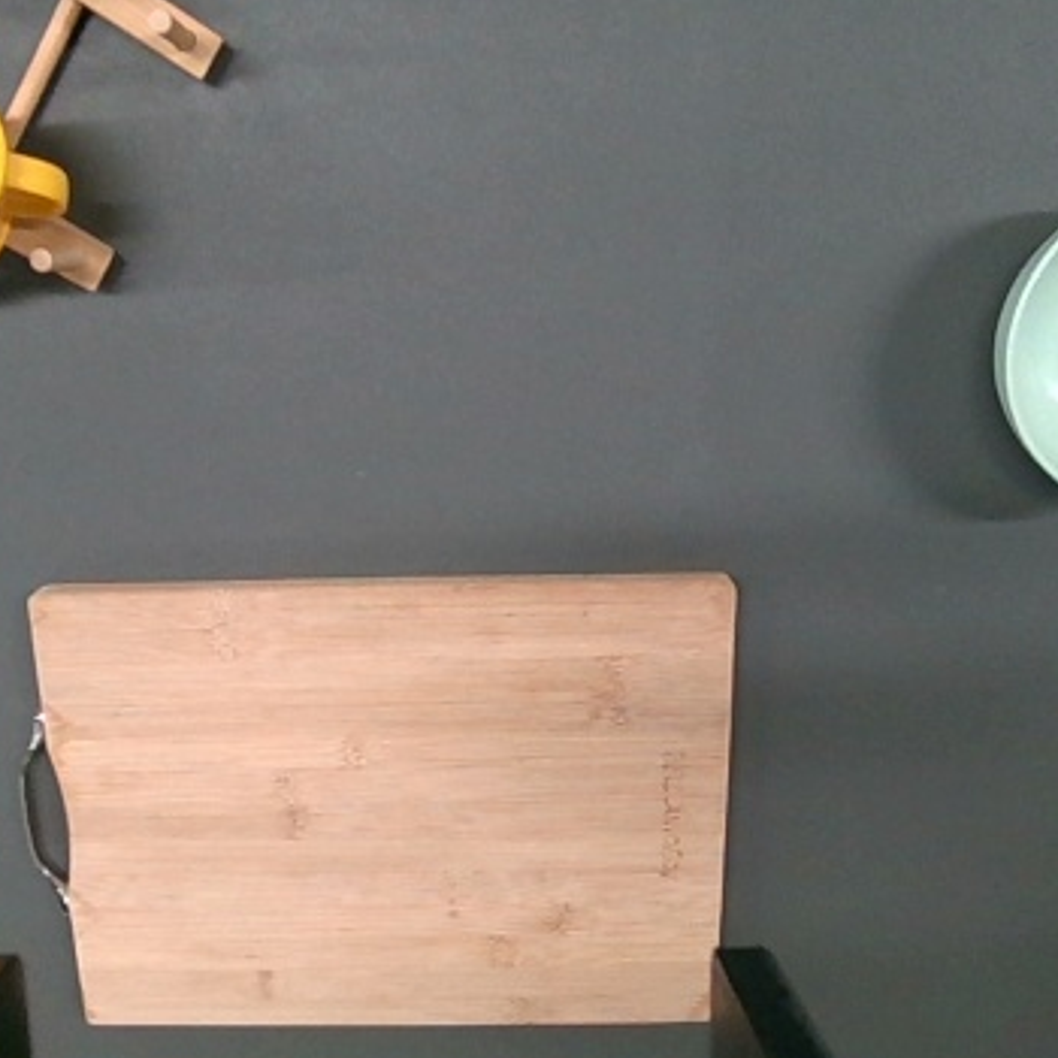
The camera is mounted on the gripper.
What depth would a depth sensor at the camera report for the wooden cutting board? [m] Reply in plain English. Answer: Relative to the camera, the wooden cutting board sits at a depth of 0.577 m.
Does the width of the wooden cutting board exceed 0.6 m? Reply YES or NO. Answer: NO
